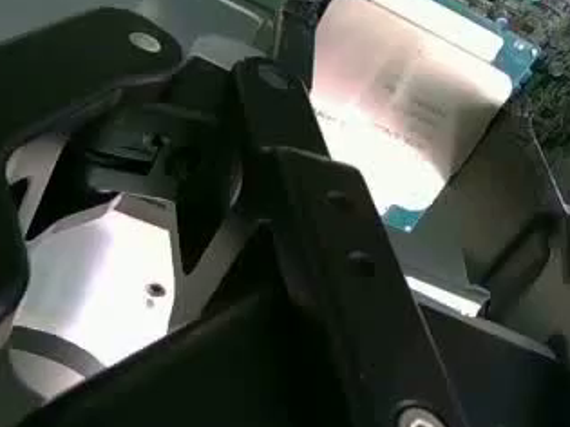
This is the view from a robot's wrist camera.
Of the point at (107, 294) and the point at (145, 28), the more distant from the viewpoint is the point at (107, 294).
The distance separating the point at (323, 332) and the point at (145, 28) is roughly 5.8 cm.
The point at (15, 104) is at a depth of 8.5 cm.
